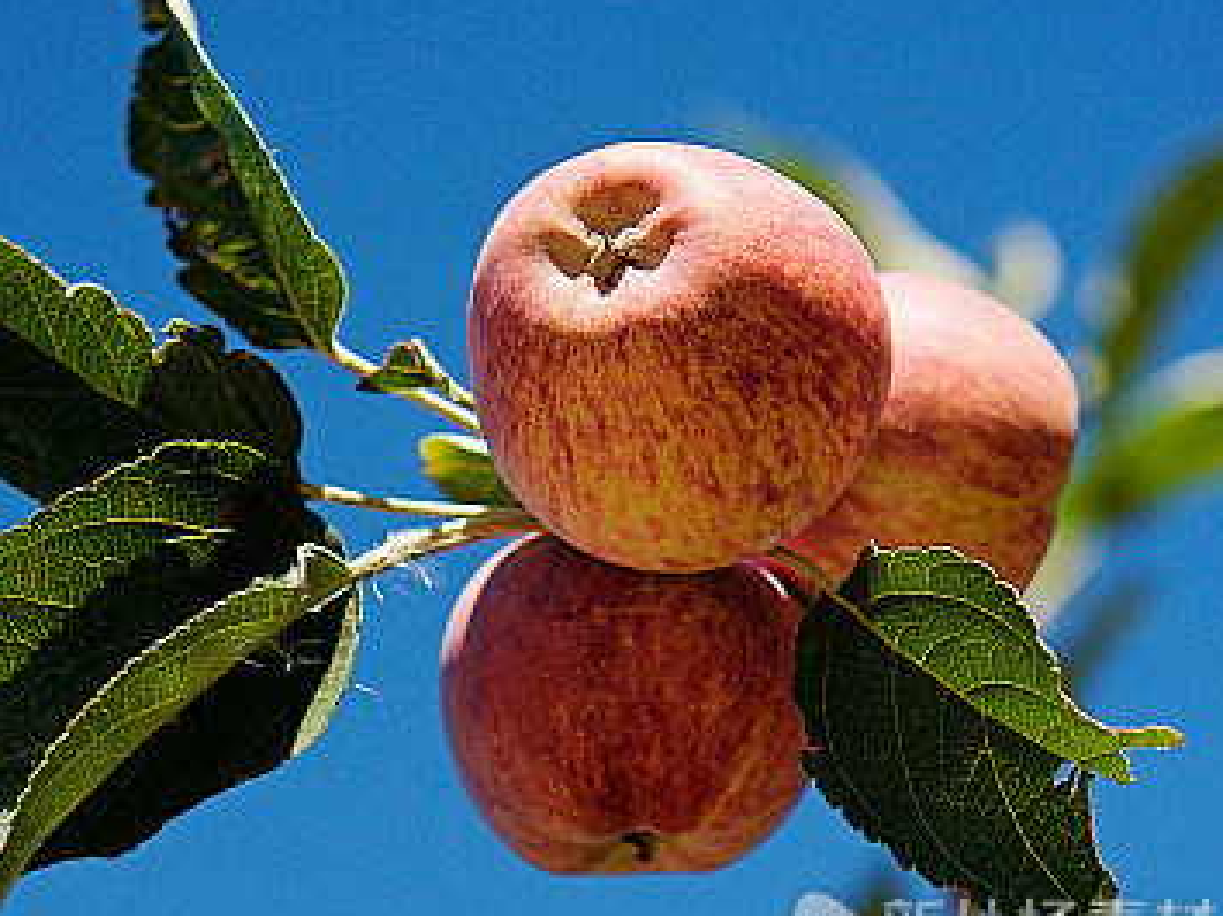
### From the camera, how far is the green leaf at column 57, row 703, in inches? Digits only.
21.6

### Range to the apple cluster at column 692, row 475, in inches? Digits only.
21.8

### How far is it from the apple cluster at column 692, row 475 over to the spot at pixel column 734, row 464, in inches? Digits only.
0.3

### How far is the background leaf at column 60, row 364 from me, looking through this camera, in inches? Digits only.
23.0

